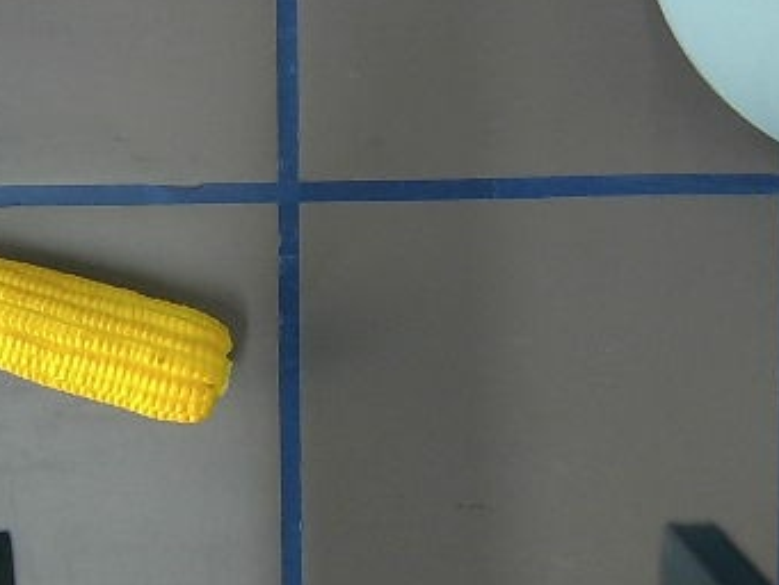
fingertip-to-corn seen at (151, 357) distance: 0.297 m
